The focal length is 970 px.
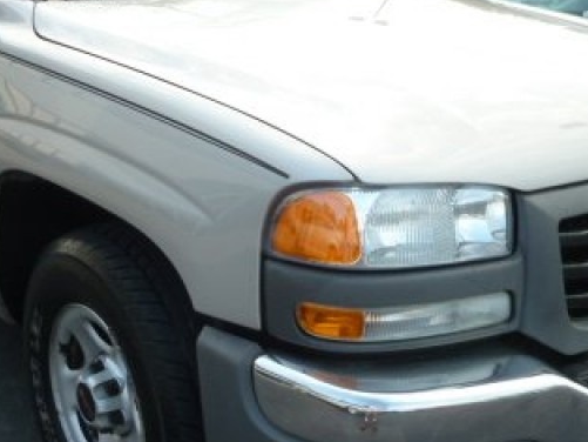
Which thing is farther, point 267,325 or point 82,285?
point 82,285

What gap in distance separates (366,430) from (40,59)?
1.22 metres

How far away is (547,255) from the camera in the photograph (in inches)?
72.6

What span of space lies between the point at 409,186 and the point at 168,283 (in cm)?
61

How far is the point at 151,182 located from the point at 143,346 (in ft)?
1.12

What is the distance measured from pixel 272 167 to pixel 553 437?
724mm

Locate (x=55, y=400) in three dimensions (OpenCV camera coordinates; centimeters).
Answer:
(-62, 46, 253)

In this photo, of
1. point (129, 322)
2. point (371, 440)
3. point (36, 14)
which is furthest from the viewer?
point (36, 14)

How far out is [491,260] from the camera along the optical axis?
71.4 inches

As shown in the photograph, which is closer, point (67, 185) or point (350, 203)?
point (350, 203)

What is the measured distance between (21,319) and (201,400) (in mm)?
1131

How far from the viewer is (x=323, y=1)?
9.13ft

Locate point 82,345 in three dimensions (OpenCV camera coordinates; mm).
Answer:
(-523, 306, 2409)

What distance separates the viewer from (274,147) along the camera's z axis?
1803 mm

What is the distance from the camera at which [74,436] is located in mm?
2517

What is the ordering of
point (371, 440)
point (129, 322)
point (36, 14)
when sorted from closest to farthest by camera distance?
point (371, 440)
point (129, 322)
point (36, 14)

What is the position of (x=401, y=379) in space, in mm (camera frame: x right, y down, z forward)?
(195, 285, 1789)

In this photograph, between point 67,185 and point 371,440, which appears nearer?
point 371,440

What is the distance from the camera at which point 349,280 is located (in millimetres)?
1753

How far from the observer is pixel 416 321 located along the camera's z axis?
180 centimetres

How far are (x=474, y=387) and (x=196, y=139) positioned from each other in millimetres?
702

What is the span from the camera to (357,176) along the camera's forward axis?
69.0 inches

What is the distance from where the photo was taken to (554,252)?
185 cm
